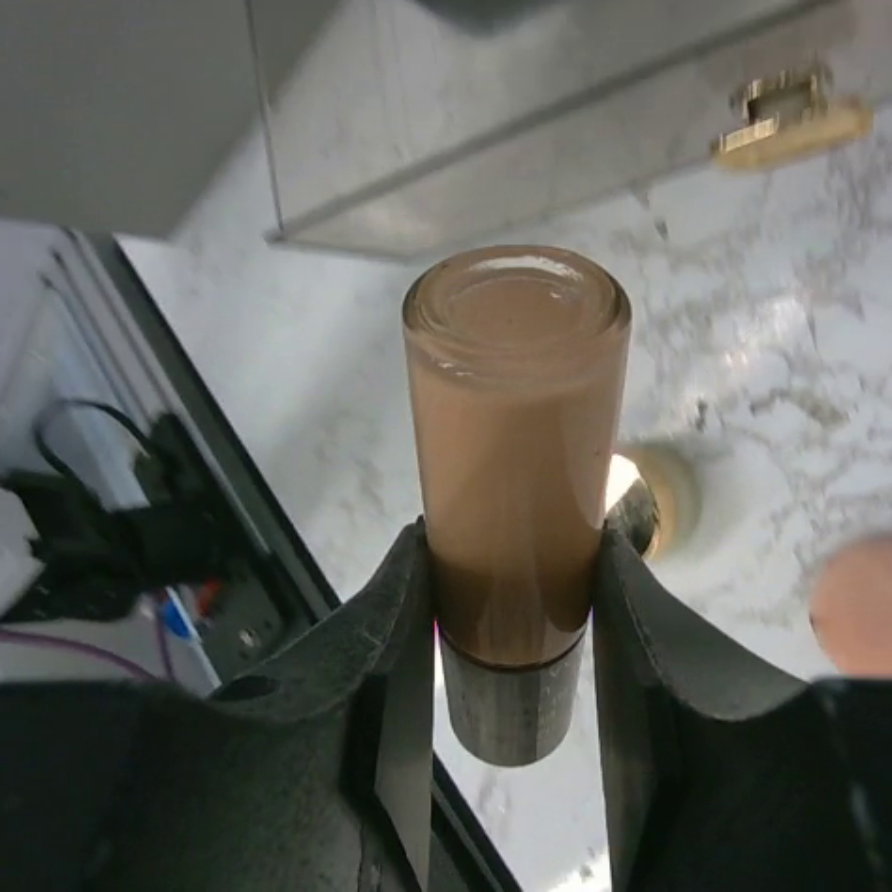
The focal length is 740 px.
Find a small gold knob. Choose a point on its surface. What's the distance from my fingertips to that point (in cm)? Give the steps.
Where the fingertips would meet: pixel (521, 545), depth ~ 14.9 cm
Small gold knob: pixel (791, 121), depth ~ 17.8 cm
Ahead = object depth - fingertip depth = 17.8 - 14.9 = 2.9 cm
Right of the fingertips ~ 6.5 cm
Down from the fingertips ~ -9.9 cm
Straight-line distance = sqrt(ahead**2 + right**2 + down**2) = sqrt(2.9**2 + 6.5**2 + (-9.9)**2) = 12.2 cm
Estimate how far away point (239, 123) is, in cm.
47.6
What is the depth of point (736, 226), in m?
0.32
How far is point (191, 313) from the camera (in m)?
0.54
